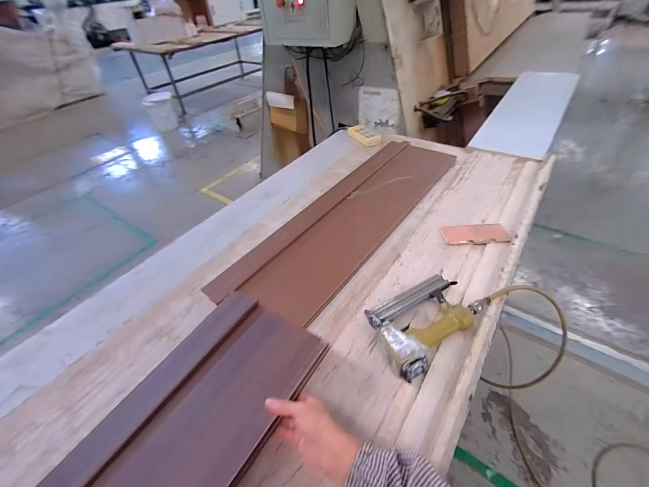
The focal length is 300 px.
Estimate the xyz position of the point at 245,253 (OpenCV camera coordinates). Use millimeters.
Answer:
(-233, 30, 884)

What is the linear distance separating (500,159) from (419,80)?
66.2 centimetres

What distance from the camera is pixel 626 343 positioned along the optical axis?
4.828 feet

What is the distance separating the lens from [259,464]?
49.3 centimetres

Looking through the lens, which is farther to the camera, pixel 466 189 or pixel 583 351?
pixel 583 351

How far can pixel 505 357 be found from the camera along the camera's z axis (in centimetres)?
132.2

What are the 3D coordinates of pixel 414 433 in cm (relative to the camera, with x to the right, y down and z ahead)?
(15.7, 33.1, 51.6)

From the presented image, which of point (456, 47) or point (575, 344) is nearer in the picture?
point (575, 344)

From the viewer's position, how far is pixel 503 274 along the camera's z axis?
0.692 metres

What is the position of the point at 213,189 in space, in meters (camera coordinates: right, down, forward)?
(-1.021, -0.496, 2.748)

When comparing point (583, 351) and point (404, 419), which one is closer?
point (404, 419)

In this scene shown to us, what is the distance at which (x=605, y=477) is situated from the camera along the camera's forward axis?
1.122 metres

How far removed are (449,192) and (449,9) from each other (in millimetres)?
1313

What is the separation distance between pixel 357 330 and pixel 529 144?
1500mm

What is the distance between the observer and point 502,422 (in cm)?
123.0

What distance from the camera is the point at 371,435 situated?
0.520 metres

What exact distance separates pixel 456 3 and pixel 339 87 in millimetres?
841

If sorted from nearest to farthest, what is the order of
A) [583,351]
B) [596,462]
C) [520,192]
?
[520,192] → [596,462] → [583,351]

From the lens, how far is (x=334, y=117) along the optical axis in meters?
1.653

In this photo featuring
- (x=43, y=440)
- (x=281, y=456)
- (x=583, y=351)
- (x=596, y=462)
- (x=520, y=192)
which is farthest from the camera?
(x=583, y=351)

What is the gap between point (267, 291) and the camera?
0.676m

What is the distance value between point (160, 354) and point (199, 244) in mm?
347

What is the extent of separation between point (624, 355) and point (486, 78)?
1.620m
